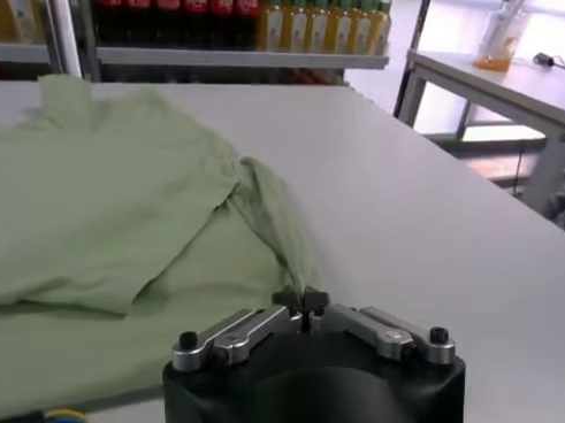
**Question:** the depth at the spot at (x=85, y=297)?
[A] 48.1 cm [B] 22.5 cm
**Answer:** B

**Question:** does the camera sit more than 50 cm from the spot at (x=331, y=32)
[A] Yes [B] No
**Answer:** A

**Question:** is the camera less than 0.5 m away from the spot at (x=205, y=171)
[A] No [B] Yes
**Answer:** B

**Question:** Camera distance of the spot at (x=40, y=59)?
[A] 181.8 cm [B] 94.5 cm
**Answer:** B

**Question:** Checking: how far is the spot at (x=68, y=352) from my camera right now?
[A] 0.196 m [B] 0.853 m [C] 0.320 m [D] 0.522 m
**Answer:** A

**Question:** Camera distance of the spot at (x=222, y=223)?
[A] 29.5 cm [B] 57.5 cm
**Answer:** A

